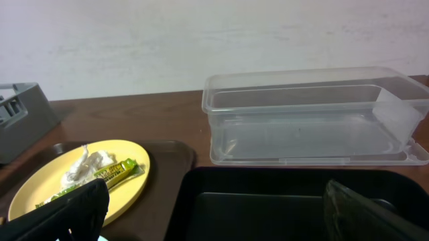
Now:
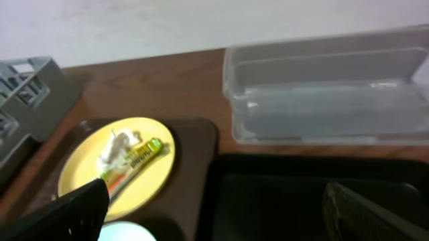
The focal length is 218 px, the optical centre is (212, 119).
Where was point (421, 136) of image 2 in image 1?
[389, 157]
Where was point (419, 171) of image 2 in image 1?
[390, 182]
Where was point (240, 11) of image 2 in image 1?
[222, 57]
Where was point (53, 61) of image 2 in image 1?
[38, 86]
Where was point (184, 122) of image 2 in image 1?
[162, 146]
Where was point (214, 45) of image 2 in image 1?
[197, 86]
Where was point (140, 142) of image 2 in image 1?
[114, 162]
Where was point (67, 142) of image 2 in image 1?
[33, 164]
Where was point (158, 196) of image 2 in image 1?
[125, 215]
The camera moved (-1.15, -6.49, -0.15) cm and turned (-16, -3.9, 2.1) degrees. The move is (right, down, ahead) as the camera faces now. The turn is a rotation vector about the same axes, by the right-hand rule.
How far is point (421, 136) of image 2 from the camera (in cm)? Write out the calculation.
Same point in image 1: (389, 157)
Lens distortion: small
Without the rotation = (389, 157) rotated by (16, 3.9, -2.1) degrees = (414, 89)
Parallax in y = 89 − 136 = -47 px
Pixels from centre = 89 − 119 = -30 px
Depth = (focal length × move down − pixels from centre × move ahead) / parallax = (218 × (-6.49) − (-30) × (-0.15)) / (-47) = (-1414.82 − 4.5) / (-47) = -1419.32 / (-47) = 30.2 cm
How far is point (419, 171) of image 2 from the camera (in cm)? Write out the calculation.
Same point in image 1: (390, 182)
Lens distortion: small
Without the rotation = (390, 182) rotated by (16, 3.9, -2.1) degrees = (410, 114)
Parallax in y = 114 − 171 = -57 px
Pixels from centre = 114 − 119 = -5 px
Depth = (focal length × move down − pixels from centre × move ahead) / parallax = (218 × (-6.49) − (-5) × (-0.15)) / (-57) = (-1414.82 − 0.75) / (-57) = -1415.57 / (-57) = 24.8 cm
